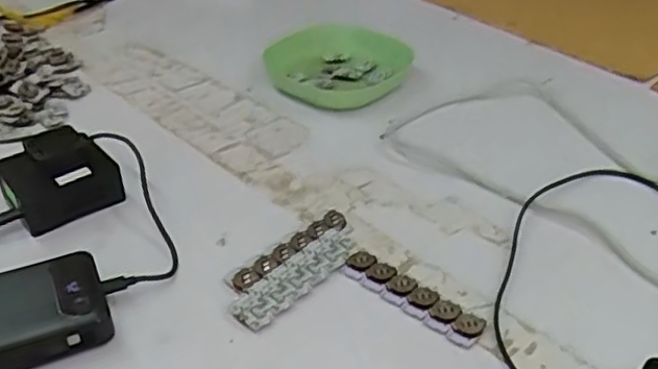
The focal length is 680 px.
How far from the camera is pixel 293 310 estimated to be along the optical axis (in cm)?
45.1

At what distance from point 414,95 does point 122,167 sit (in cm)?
30.2

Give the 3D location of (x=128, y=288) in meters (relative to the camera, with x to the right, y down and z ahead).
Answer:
(-0.136, 0.070, 0.460)

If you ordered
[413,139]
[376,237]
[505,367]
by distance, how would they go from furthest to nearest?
[413,139], [376,237], [505,367]

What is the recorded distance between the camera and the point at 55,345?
407 millimetres

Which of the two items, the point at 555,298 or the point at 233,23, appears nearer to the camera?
the point at 555,298

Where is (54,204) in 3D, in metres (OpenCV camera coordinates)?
(-0.208, 0.015, 0.515)

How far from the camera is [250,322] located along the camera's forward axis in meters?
0.441

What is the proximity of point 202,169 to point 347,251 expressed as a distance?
16.8 cm

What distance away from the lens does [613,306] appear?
1.486 feet

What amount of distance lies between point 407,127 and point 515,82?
139 mm

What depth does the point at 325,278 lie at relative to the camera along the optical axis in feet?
1.559

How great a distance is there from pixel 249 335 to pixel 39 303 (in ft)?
0.438

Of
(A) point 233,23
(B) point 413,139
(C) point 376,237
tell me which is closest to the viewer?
(C) point 376,237

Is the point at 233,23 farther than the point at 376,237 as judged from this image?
Yes

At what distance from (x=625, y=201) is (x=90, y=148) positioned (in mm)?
432

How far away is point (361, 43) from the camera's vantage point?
77.4 centimetres

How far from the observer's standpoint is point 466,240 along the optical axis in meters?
0.520

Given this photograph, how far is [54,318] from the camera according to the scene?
0.415 meters

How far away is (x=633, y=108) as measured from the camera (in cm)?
65.1

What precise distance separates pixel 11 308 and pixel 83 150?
14.6 cm

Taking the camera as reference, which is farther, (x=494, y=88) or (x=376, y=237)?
(x=494, y=88)

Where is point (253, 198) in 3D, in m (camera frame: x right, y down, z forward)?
(-0.061, 0.012, 0.554)
